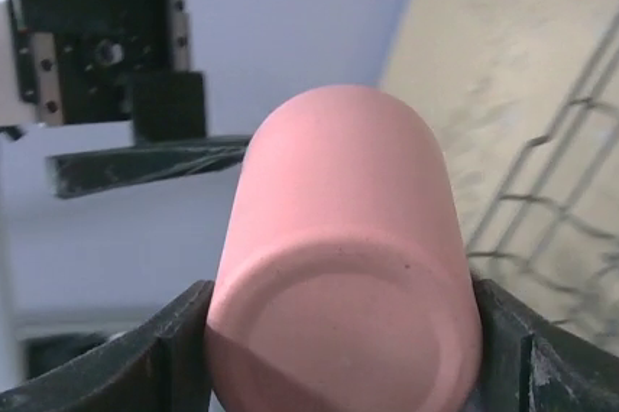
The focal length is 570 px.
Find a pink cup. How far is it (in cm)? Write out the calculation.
Position in the image: (343, 333)
Edges: (219, 274), (469, 274)
Apparent span = 469 − 219 = 250 px
Real span ≈ 5.3 cm
Distance from the camera = focal length × real span ÷ apparent span = 570 × 5.3 ÷ 250 = 12.1 cm
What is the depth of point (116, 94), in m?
0.30
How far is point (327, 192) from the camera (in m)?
0.12
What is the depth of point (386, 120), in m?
0.16
